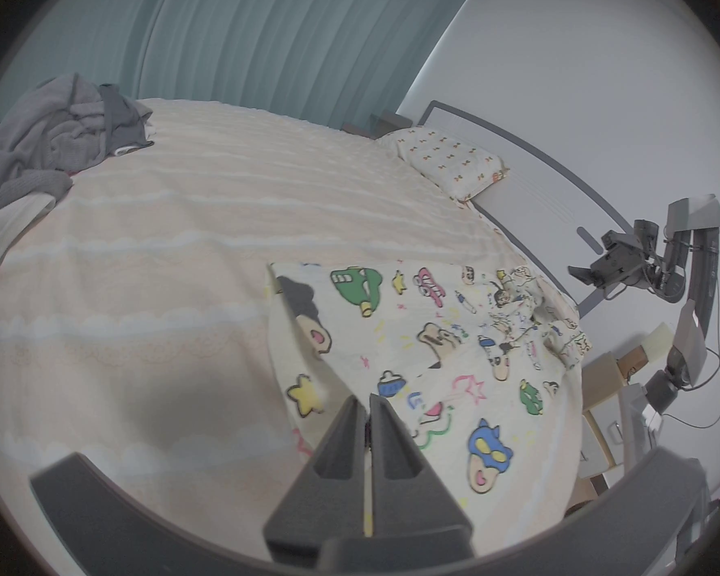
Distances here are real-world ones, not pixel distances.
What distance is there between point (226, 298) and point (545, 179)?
1230 mm

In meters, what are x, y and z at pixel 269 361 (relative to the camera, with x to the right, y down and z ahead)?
(-0.053, 0.043, 0.113)

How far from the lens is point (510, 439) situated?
0.122 m

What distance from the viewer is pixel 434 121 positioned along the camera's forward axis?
110.3 cm

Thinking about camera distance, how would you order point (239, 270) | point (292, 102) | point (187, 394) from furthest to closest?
point (292, 102) → point (239, 270) → point (187, 394)

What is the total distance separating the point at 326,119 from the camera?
3.906 feet

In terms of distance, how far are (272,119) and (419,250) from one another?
802mm

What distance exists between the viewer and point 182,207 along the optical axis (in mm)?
163

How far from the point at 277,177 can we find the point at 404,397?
32.4 centimetres

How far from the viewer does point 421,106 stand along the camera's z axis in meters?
1.187

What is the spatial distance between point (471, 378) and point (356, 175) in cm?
44.4

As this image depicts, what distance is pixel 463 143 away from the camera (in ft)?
3.091

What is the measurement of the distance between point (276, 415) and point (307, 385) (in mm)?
23

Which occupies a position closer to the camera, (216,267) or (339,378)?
(339,378)

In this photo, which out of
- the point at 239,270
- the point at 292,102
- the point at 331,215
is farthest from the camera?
the point at 292,102

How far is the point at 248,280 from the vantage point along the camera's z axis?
145 mm

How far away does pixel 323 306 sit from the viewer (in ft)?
0.412

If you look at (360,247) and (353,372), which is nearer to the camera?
(353,372)

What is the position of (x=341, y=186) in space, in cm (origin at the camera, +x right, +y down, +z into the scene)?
(-3.4, -17.9, 35.0)

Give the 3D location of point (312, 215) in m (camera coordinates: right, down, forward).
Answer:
(-0.058, -0.087, 0.243)

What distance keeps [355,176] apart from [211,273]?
1.265 feet

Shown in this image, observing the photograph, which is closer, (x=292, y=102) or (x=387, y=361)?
(x=387, y=361)

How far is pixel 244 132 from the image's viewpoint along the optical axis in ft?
1.313
